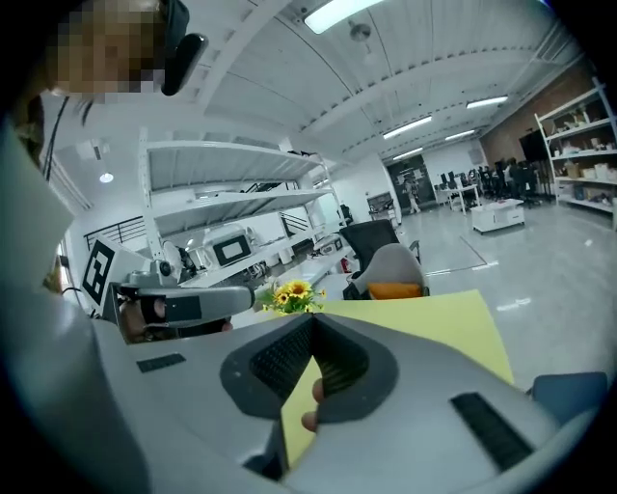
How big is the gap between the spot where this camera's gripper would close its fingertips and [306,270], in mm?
1550

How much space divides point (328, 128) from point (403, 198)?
12.567ft

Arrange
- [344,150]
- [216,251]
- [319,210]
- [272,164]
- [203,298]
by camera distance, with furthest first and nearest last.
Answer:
[344,150] → [319,210] → [272,164] → [216,251] → [203,298]

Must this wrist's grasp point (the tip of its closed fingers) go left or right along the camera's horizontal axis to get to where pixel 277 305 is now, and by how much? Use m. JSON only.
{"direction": "left", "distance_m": 0.102}

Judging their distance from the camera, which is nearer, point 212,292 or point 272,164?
point 212,292

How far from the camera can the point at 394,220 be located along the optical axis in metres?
4.633

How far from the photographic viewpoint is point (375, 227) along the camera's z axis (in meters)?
1.017

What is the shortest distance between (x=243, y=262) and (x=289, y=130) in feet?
8.923

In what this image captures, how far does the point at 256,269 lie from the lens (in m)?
3.779

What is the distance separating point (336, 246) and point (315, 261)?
14.62 inches

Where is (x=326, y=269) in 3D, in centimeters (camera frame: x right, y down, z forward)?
(15.8, 29.3, 152.1)

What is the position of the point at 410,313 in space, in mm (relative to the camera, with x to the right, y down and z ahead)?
(299, 215, 365)

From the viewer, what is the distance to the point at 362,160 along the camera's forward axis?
15.354 ft

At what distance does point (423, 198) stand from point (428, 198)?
0.179 m

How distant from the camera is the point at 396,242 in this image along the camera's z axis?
0.983 m

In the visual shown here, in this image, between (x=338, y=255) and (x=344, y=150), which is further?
(x=344, y=150)

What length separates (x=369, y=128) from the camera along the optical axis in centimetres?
307.9

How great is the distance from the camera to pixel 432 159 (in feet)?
12.650

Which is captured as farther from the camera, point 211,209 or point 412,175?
point 412,175

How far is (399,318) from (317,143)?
12.671 feet

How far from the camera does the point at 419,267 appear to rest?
70.9 centimetres

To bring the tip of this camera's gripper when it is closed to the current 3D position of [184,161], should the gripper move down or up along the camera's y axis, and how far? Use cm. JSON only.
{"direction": "up", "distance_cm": 65.3}

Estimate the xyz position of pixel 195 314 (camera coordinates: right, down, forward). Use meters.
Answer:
(-0.091, 0.056, 0.089)

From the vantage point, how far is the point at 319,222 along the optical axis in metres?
2.368

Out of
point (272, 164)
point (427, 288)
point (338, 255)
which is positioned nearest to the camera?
point (427, 288)

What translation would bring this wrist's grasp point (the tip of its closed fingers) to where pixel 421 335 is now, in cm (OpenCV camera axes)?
(28.4, 18.1, 16.9)

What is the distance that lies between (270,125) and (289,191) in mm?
1702
